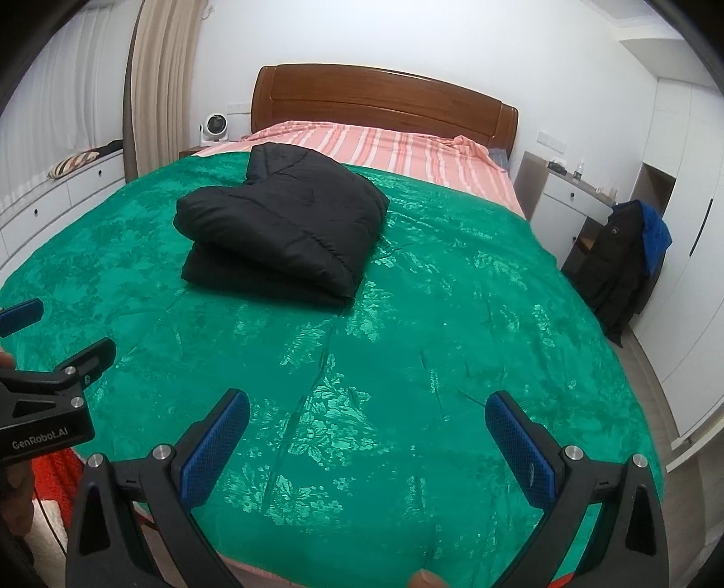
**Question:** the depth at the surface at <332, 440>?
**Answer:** That's 25.6 centimetres.

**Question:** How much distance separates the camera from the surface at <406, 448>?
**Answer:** Close to 25.8 centimetres.

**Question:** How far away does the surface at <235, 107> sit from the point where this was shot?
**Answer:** About 179.4 centimetres from the camera.

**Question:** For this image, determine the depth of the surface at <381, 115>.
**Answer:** The surface at <381, 115> sits about 162.7 centimetres away.

